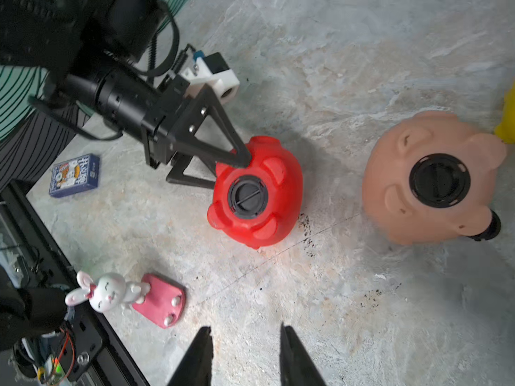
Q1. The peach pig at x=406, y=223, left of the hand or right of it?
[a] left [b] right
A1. b

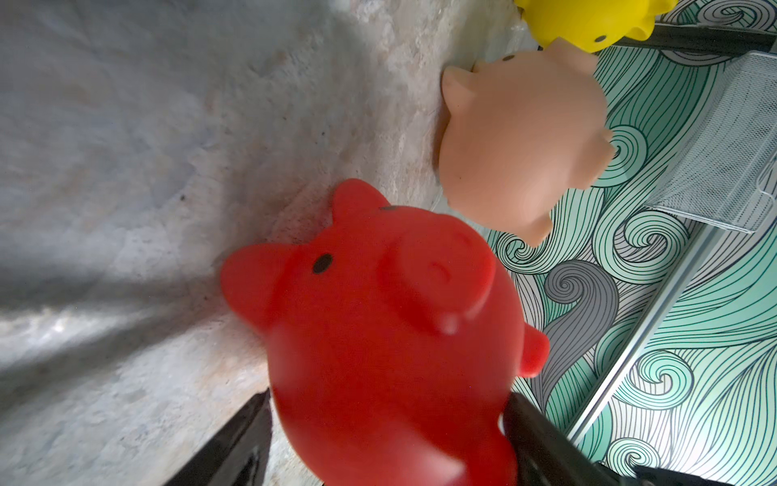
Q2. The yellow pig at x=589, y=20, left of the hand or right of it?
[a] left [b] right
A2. b

